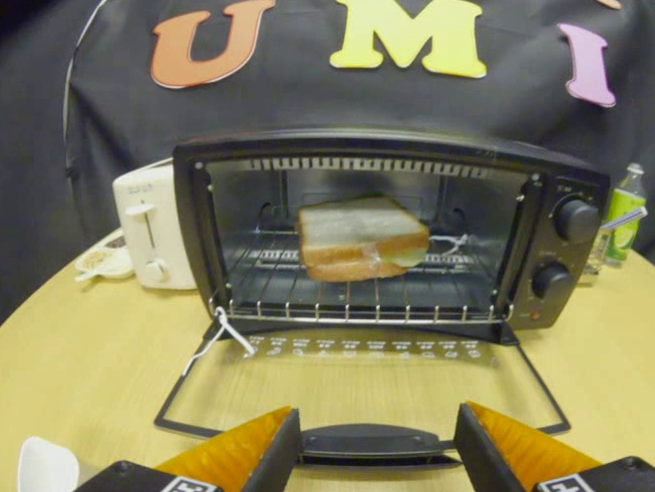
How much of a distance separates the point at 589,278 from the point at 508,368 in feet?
0.78

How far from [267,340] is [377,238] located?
0.15 metres

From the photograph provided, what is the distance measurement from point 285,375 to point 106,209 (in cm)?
77.9

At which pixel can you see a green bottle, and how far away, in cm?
(623, 242), 37.1 cm

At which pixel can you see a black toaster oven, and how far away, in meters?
[568,252], 0.215 meters

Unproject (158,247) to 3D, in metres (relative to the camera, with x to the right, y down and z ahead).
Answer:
(-0.188, -0.005, 0.329)

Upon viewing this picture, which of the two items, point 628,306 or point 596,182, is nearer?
point 596,182

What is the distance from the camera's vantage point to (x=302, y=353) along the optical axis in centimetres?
26.5

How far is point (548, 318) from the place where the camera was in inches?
9.78

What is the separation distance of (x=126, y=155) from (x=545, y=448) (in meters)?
0.92

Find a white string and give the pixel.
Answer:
(247, 345)

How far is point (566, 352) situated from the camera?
23.7cm

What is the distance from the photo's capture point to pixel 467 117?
0.61 meters

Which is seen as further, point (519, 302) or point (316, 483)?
point (519, 302)

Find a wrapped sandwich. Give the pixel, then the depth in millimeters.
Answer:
(361, 239), 242 millimeters

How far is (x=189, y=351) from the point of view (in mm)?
265

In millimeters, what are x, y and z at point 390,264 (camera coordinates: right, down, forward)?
(47, 16, 244)

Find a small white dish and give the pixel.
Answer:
(102, 262)

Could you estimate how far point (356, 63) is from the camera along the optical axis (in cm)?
61.6

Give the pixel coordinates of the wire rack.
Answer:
(349, 297)

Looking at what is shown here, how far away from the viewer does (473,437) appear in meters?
0.10

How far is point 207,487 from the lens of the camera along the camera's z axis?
0.06 meters

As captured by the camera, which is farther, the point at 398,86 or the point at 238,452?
the point at 398,86
